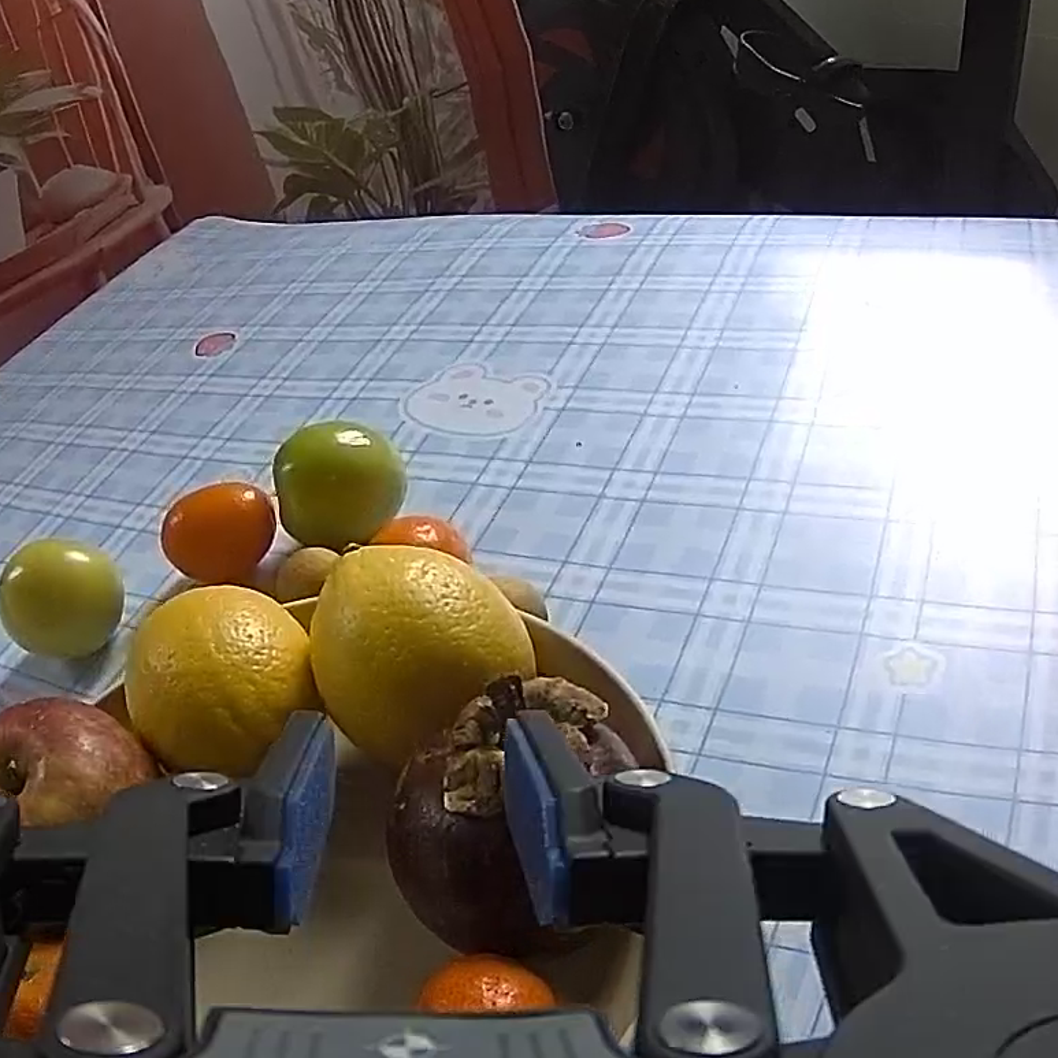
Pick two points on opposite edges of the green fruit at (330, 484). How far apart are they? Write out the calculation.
Actual size ≈ 4.7 cm
Edges: (275, 484), (405, 484)
Size in pixels = 405 − 275 = 130 px
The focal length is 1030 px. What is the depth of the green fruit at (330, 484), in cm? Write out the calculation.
Depth = focal length × actual size ÷ size in pixels = 1030 × 4.7 ÷ 130 = 37.2 cm
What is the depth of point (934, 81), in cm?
90.4
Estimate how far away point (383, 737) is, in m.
0.26
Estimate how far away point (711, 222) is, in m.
0.53
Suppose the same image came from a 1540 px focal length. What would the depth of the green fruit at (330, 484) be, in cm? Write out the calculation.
Depth = focal length × actual size ÷ size in pixels = 1540 × 4.7 ÷ 130 = 55.7 cm
